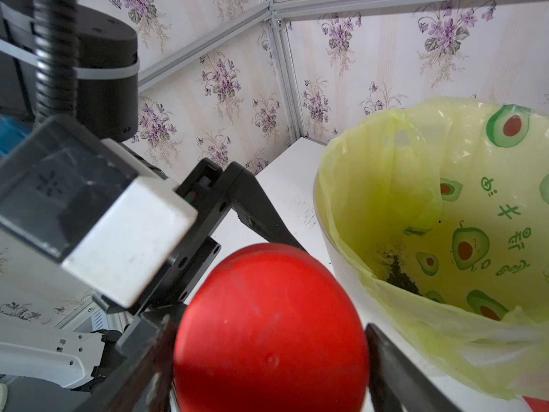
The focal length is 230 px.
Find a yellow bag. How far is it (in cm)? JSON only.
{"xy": [469, 161], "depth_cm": 30.2}
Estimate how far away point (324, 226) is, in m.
0.235
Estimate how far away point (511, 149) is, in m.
0.267
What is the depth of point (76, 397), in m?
0.503
